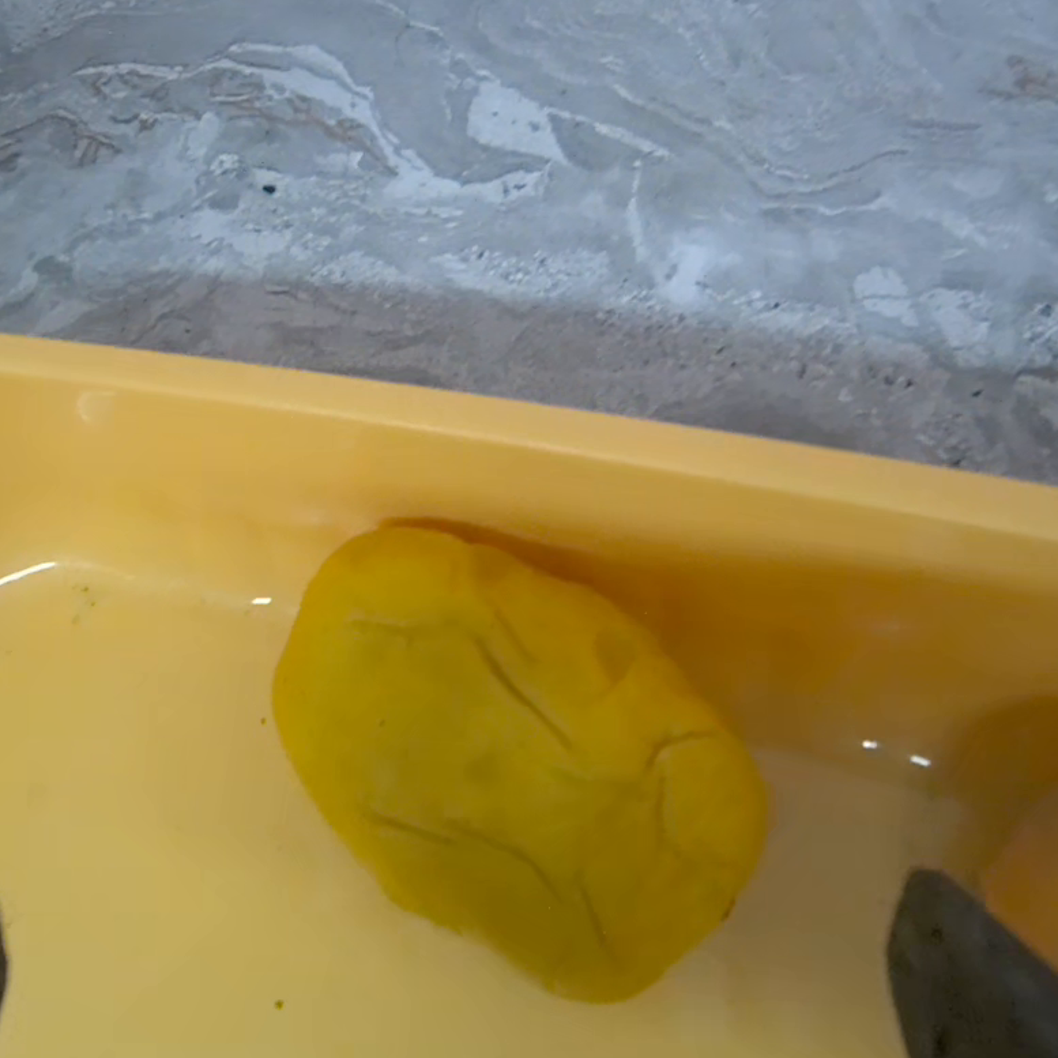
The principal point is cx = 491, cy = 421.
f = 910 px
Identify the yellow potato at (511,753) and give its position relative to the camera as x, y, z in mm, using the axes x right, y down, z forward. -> (9, 50, 144)
